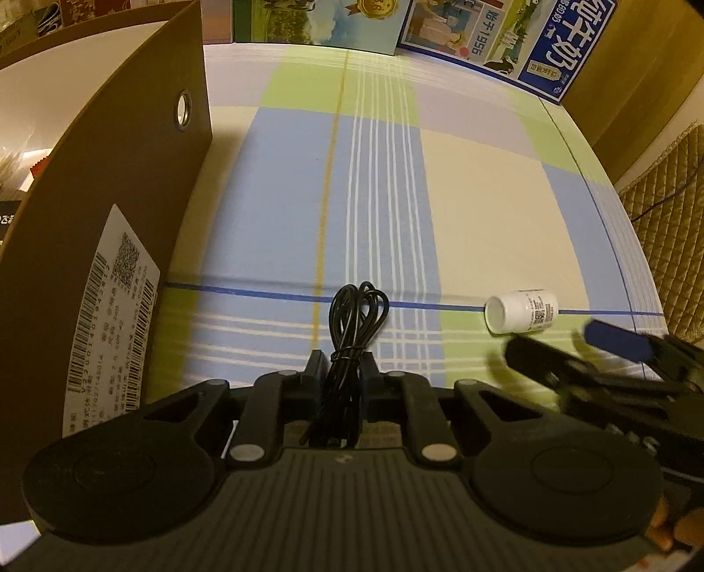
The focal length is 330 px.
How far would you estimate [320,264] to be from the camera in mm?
197

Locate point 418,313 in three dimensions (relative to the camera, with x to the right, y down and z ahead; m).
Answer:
(0.044, 0.021, 0.193)

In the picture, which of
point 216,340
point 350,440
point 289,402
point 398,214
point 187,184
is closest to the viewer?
point 289,402

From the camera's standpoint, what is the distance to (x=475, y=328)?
0.640ft

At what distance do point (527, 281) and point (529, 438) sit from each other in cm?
19.1

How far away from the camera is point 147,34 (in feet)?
0.317

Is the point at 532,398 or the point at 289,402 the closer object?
the point at 289,402

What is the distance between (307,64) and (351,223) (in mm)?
224

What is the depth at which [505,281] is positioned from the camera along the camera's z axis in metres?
0.215

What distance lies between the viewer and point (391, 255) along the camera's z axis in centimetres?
20.8

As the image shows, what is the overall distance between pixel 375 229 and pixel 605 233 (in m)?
0.268

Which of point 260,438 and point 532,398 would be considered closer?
point 260,438

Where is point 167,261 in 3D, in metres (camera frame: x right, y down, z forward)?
(-0.103, -0.010, 0.172)

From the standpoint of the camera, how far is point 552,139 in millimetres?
332

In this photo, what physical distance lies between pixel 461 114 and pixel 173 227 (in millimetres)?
300

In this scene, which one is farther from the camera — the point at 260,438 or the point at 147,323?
the point at 147,323

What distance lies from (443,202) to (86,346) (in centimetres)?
23.9

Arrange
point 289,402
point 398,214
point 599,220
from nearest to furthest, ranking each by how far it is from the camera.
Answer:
point 289,402 < point 398,214 < point 599,220

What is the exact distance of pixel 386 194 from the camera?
9.08 inches

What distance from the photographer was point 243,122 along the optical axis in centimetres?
24.4

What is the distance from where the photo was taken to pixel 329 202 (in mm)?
219

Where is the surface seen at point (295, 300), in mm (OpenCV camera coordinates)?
(-28, 12, 184)

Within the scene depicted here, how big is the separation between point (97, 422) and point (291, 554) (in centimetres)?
10.3
